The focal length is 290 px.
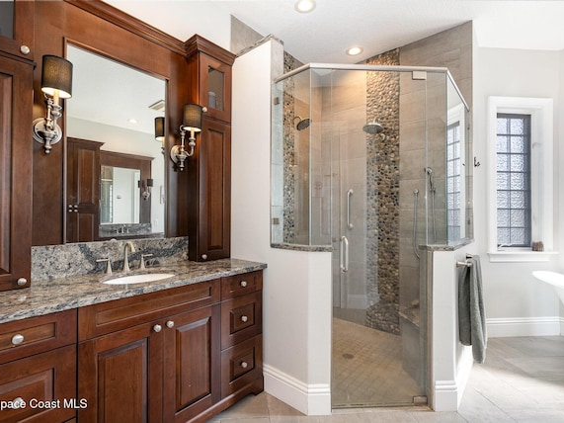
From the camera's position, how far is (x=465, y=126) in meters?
2.71

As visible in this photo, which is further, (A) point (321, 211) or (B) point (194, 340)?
(A) point (321, 211)

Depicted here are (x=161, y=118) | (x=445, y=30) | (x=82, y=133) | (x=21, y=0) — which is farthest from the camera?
(x=445, y=30)

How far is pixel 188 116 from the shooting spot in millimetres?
1997

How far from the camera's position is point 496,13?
2.60m

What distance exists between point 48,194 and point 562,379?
3790 millimetres

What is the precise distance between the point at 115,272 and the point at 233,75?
1.74 metres

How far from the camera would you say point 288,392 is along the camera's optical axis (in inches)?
75.8

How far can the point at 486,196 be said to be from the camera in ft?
10.1

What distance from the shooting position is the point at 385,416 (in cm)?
185

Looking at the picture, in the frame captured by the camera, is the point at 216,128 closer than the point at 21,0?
No

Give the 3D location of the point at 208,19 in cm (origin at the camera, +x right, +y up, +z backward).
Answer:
(-61, 159, -234)

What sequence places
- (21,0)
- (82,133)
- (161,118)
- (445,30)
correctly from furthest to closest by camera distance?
(445,30)
(161,118)
(82,133)
(21,0)

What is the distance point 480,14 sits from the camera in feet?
8.55

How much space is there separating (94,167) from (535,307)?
14.1 ft

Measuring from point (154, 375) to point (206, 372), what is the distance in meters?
0.35

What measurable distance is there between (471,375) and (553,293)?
1649 mm

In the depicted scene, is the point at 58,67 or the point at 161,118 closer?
the point at 58,67

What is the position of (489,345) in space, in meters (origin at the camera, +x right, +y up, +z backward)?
(2.01, -1.31, -2.89)

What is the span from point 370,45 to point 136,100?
2.49m

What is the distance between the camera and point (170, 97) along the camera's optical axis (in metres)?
2.08

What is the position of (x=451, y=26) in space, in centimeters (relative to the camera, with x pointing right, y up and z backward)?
(160, 175, -278)

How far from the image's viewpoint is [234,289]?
6.11 ft
